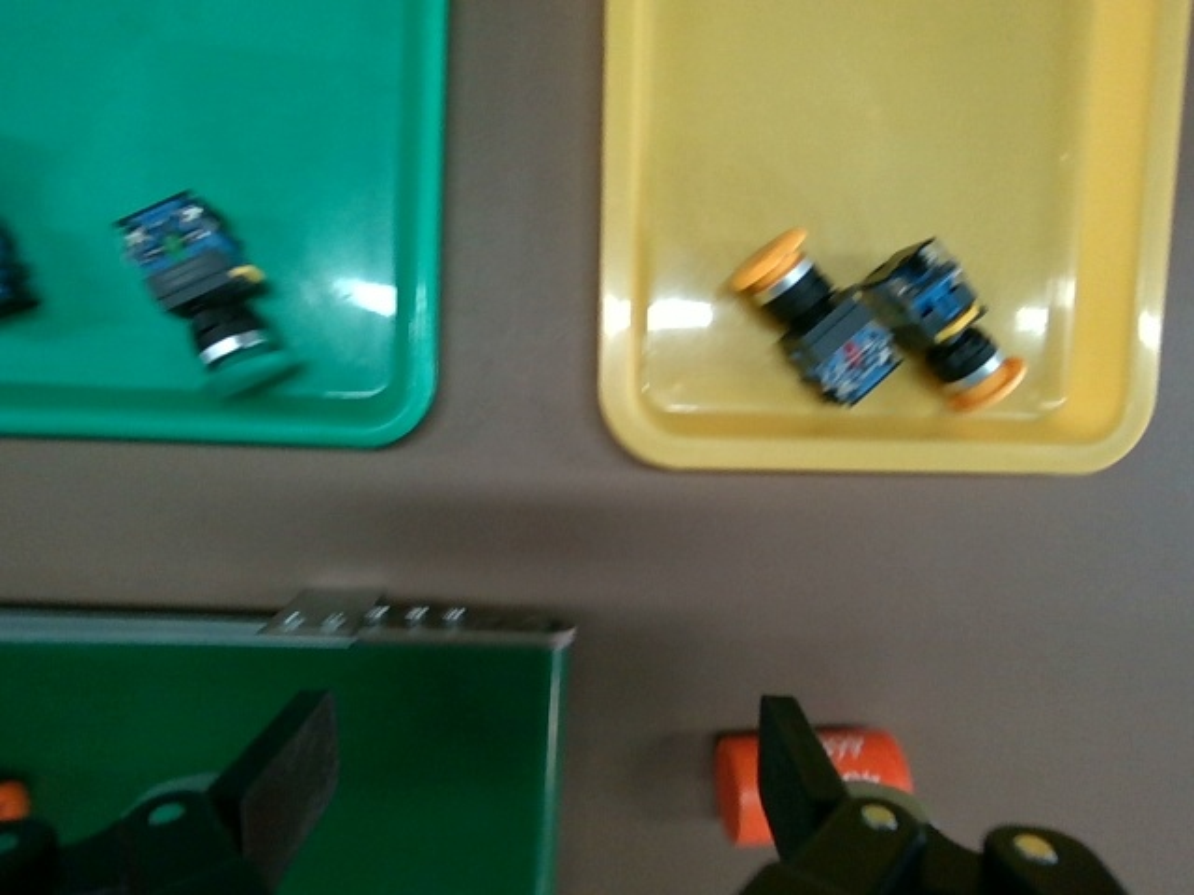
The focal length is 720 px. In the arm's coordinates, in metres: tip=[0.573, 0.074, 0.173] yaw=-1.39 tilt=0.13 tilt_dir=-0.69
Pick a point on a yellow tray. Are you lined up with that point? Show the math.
Yellow tray: pixel (1004, 129)
Where the gripper would land: (537, 566)
Offset right in the image ~ 0.229 m
Offset up in the image ~ 0.209 m
Image right, in the arm's axes = (cos(yaw), sin(yaw)) = (cos(-1.39), sin(-1.39)) = (0.180, -0.984)
Image up, in the arm's axes = (-sin(yaw), cos(yaw)) = (0.984, 0.180)
Move = offset right * image right + offset up * image up = 0.229 * (0.180, -0.984) + 0.209 * (0.984, 0.180) = (0.247, -0.188) m
Target = tip + move = (0.573, 0.074) + (0.247, -0.188) = (0.820, -0.114) m
Distance to move = sqrt(0.247**2 + (-0.188)**2) = 0.310 m
Lined up (within 0.02 m)? 0.310 >= 0.02, so no
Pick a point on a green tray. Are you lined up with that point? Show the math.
Green tray: pixel (295, 110)
Where the gripper would land: (537, 566)
Offset right in the image ~ -0.104 m
Offset up in the image ~ 0.206 m
Image right, in the arm's axes = (cos(yaw), sin(yaw)) = (cos(-1.39), sin(-1.39)) = (0.180, -0.984)
Image up, in the arm's axes = (-sin(yaw), cos(yaw)) = (0.984, 0.180)
Move = offset right * image right + offset up * image up = -0.104 * (0.180, -0.984) + 0.206 * (0.984, 0.180) = (0.184, 0.139) m
Target = tip + move = (0.573, 0.074) + (0.184, 0.139) = (0.757, 0.213) m
Distance to move = sqrt(0.184**2 + 0.139**2) = 0.231 m
Lined up (within 0.02 m)? 0.231 >= 0.02, so no
